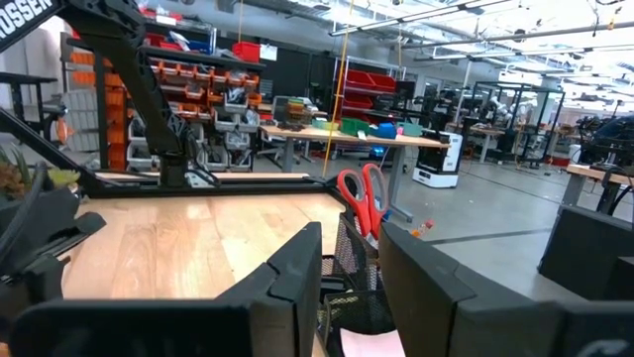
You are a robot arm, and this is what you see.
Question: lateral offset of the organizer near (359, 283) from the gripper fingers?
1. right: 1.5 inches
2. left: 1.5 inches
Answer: 1

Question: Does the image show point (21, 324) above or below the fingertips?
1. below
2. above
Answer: 1

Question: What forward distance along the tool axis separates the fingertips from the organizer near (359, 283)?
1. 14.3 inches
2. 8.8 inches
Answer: 2

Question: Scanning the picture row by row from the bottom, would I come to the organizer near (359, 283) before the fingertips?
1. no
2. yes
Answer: 2

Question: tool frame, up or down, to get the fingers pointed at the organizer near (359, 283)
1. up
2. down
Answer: 2

